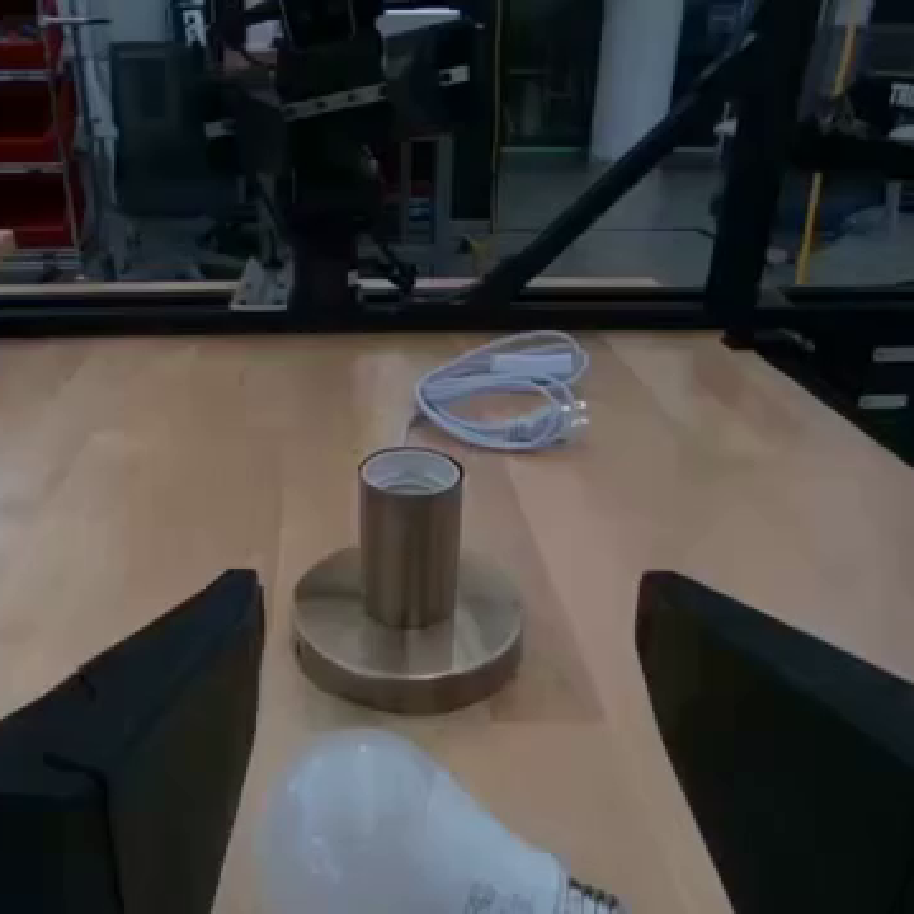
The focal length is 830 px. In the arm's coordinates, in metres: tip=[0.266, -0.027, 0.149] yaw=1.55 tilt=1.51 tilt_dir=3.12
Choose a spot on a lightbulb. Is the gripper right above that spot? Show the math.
Lightbulb: pixel (382, 841)
Spot straight below the gripper: below the picture
Error right in the picture ≈ -0.005 m
Error up in the picture ≈ 0.066 m
Picture right, in the arm's axes = (cos(yaw), sin(yaw)) = (cos(1.55), sin(1.55)) = (0.021, 1.000)
Picture up, in the arm's axes = (-sin(yaw), cos(yaw)) = (-1.000, 0.021)
Move = error right × picture right + error up × picture up = -0.005 × (0.021, 1.000) + 0.066 × (-1.000, 0.021) = (-0.066, -0.004) m
Target = tip + move = (0.266, -0.027) + (-0.066, -0.004) = (0.200, -0.031) m
Length of the move = √((-0.066)² + (-0.004)²) = 0.066 m
Lined up (within 0.02 m)? 0.066 ≥ 0.02, so no
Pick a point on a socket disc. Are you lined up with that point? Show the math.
Socket disc: pixel (410, 671)
Spot straight below the gripper: below the picture
Error right in the picture ≈ 0.006 m
Error up in the picture ≈ 0.161 m
Picture right, in the arm's axes = (cos(yaw), sin(yaw)) = (cos(1.55), sin(1.55)) = (0.021, 1.000)
Picture up, in the arm's axes = (-sin(yaw), cos(yaw)) = (-1.000, 0.021)
Move = error right × picture right + error up × picture up = 0.006 × (0.021, 1.000) + 0.161 × (-1.000, 0.021) = (-0.161, 0.009) m
Target = tip + move = (0.266, -0.027) + (-0.161, 0.009) = (0.105, -0.018) m
Length of the move = √((-0.161)² + 0.009²) = 0.161 m
Lined up (within 0.02 m)? 0.161 ≥ 0.02, so no
